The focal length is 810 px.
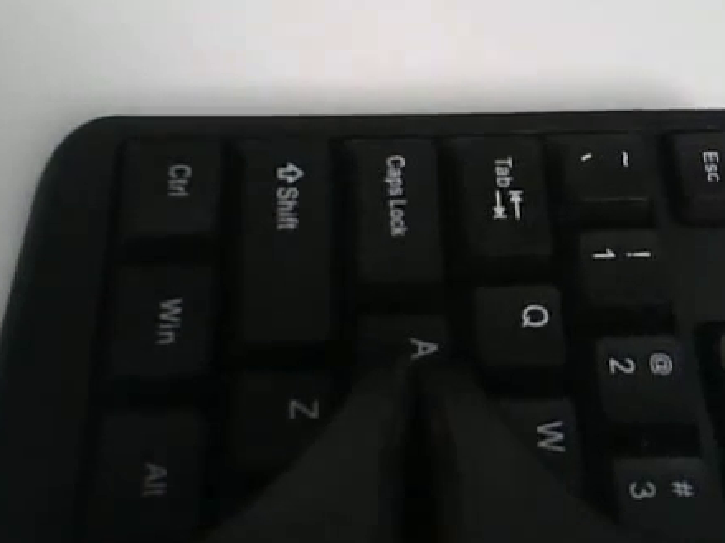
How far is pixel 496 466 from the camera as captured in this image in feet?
0.27

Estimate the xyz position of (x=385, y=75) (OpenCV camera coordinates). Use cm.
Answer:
(0.5, -4.1, 16.9)

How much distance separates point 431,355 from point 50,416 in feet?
0.19

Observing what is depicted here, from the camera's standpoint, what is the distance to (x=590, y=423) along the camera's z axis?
127 millimetres

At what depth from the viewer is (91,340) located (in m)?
0.13

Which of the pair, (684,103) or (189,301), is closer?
(189,301)

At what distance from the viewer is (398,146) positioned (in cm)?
14.3

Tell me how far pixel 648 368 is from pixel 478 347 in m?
0.03

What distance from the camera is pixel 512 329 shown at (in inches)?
5.18

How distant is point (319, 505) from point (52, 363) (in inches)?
2.84

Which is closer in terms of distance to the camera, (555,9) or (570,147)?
(570,147)

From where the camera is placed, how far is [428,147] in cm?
14.3

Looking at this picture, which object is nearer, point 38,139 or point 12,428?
point 12,428

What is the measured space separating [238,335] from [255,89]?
5.9cm

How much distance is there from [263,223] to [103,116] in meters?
0.04

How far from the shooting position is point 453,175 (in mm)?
142

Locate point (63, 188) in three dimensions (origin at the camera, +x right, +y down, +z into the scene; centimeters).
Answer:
(-5.2, -1.4, 14.4)

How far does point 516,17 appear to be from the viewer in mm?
176

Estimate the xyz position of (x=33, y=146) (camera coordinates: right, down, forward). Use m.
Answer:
(-0.062, -0.024, 0.158)

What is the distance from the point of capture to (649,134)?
0.484 feet
